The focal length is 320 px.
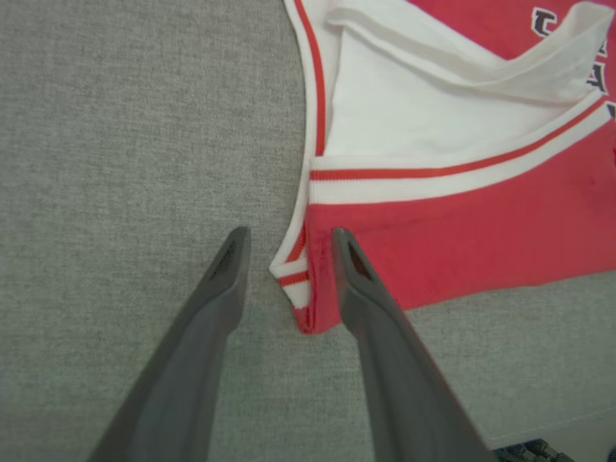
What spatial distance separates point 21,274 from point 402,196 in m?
0.135

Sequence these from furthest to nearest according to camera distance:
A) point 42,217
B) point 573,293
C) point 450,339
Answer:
1. point 573,293
2. point 450,339
3. point 42,217

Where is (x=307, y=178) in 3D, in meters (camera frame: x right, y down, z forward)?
(-0.001, -0.020, 0.119)

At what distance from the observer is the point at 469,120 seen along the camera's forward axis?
14.5cm

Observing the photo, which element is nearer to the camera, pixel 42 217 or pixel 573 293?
pixel 42 217

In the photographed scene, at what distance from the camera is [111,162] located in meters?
0.099

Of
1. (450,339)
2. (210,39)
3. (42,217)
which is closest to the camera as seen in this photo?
(42,217)

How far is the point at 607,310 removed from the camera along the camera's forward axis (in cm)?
16.5

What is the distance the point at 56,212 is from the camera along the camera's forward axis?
9.3 cm

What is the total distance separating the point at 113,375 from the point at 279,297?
0.061 m

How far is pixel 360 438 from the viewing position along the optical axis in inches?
4.89

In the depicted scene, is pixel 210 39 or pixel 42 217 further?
pixel 210 39

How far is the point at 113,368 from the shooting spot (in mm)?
98

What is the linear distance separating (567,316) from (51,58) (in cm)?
24.0

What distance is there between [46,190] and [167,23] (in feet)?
0.247

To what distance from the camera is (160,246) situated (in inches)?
4.05

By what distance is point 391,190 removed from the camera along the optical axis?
124mm

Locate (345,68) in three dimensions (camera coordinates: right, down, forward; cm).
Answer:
(1.5, -6.6, 12.6)

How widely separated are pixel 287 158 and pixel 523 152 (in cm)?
11.1

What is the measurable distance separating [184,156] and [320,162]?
1.96 inches

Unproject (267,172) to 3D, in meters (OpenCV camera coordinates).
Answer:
(-0.015, -0.022, 0.116)

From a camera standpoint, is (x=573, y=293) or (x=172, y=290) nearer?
(x=172, y=290)

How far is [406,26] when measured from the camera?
0.133 m
